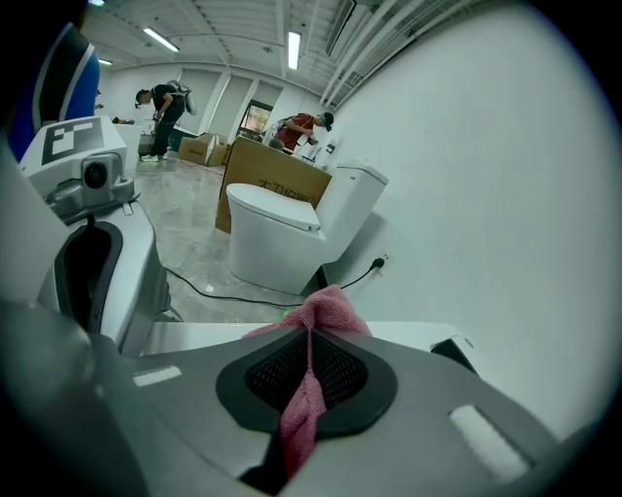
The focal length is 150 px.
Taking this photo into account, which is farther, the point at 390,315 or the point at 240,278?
the point at 240,278

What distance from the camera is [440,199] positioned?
1.254ft

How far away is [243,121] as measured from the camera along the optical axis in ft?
9.630

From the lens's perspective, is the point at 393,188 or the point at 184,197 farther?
the point at 184,197

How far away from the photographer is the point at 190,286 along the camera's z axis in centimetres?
55.9

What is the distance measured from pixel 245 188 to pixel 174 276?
545 mm

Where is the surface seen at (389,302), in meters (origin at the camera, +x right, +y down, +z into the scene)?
(0.286, 0.180, 0.474)

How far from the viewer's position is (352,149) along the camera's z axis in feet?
3.998

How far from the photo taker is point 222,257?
78.3 centimetres

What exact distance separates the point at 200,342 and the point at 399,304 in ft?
1.739

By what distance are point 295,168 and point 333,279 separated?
2.327 feet

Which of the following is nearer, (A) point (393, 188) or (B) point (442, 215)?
(B) point (442, 215)

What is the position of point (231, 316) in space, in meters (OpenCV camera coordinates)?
(-0.331, 0.275, 0.553)

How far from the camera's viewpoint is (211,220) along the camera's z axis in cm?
101.8

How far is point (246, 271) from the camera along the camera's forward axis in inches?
27.18

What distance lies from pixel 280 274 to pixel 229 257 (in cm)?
28.5

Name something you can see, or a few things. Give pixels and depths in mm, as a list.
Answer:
- cloth (313,315): 108 mm

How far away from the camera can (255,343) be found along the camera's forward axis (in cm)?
7.2
